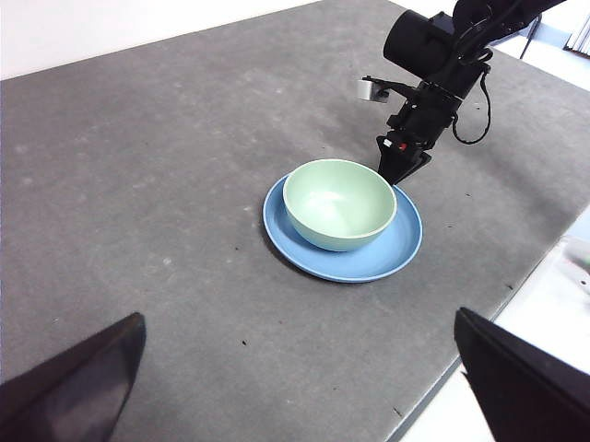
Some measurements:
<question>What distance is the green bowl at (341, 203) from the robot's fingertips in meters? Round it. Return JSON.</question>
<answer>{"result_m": 0.44}</answer>
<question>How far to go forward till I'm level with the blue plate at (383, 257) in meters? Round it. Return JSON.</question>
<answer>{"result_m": 0.35}</answer>
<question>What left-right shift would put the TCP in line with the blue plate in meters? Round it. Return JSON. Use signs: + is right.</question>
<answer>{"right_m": 0.10}</answer>
